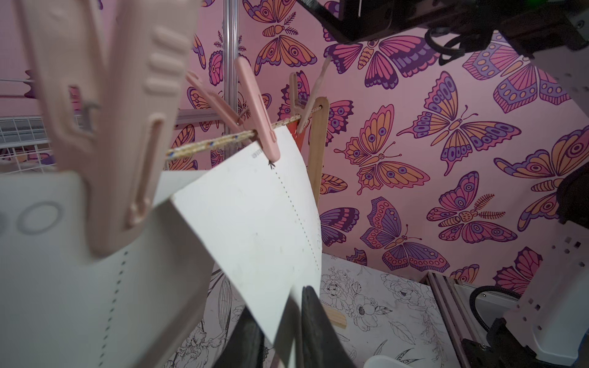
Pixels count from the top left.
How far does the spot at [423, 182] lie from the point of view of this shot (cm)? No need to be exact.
59
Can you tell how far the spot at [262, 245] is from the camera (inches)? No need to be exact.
3
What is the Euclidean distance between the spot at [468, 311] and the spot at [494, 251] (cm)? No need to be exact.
18
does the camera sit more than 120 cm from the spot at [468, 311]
No.
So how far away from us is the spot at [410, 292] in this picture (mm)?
587
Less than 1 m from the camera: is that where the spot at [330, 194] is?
Yes.
